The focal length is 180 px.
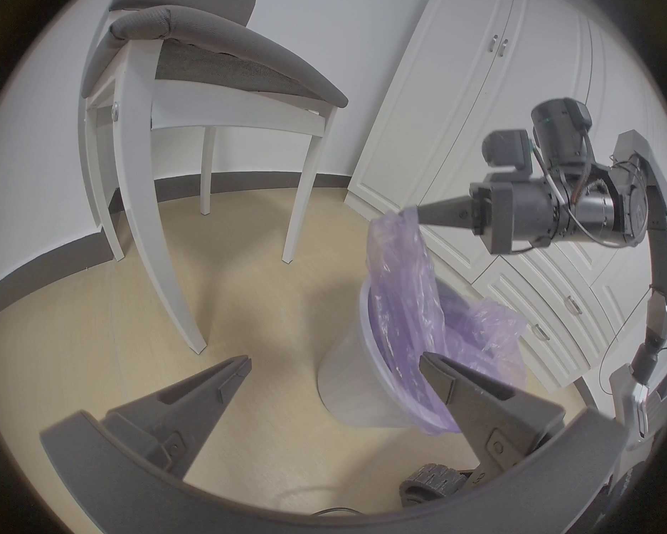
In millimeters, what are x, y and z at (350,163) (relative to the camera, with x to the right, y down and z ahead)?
(119, -708, 1167)

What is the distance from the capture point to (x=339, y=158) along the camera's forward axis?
1066 millimetres

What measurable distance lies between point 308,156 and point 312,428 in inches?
20.85

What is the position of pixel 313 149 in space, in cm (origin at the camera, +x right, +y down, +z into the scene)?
(-4.1, -24.6, 34.5)

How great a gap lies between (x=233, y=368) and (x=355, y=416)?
247 mm

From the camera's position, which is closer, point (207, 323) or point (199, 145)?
point (207, 323)

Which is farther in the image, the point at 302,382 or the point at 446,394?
the point at 302,382

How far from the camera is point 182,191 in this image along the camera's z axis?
0.570m

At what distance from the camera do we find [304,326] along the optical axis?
411mm

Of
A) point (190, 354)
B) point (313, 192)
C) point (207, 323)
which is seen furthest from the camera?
point (313, 192)

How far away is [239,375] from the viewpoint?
0.082 m

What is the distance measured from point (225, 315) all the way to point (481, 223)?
1.470 ft

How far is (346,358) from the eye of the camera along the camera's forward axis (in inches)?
8.61

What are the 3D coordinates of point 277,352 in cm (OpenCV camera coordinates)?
(-11.2, 17.4, 34.3)

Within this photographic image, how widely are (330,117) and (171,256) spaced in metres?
0.518

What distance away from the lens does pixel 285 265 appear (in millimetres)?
531

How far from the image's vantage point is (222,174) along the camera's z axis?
65.9 centimetres

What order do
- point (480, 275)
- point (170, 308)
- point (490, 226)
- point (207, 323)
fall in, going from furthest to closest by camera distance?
1. point (480, 275)
2. point (207, 323)
3. point (170, 308)
4. point (490, 226)

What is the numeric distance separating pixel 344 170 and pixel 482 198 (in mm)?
1216

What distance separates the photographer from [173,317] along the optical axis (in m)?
0.200

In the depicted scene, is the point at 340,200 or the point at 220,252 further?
the point at 340,200

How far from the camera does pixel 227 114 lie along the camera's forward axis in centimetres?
12.5

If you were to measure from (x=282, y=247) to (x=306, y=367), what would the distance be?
376 millimetres
